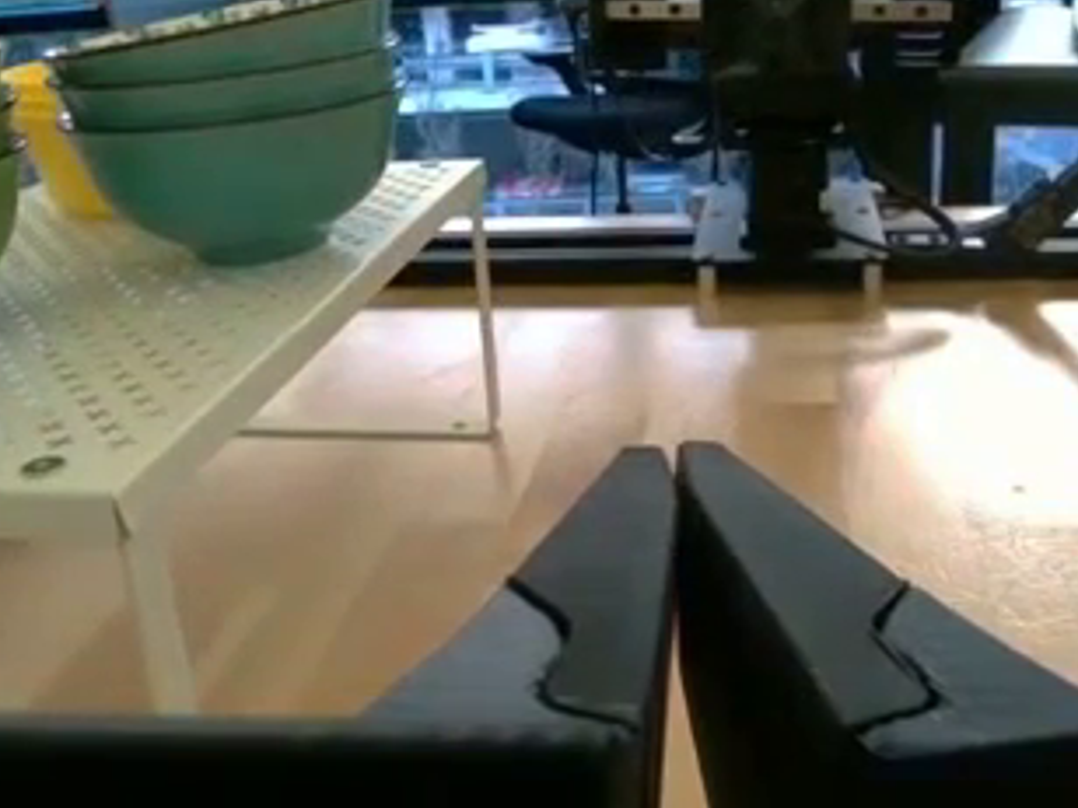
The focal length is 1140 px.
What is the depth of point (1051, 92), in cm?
109.6
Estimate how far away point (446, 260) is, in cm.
81.0
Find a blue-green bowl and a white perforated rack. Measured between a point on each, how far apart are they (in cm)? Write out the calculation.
Blue-green bowl: at (260, 96), depth ≈ 35.4 cm
White perforated rack: at (43, 424), depth ≈ 27.0 cm
Offset across the image ≈ 9.8 cm
Depth offset = 35.4 − 27.0 = 8.4 cm
Straight-line distance = √(offset across the image² + depth offset²) = √(9.8² + 8.4²) = 12.9 cm
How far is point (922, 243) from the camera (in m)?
0.754
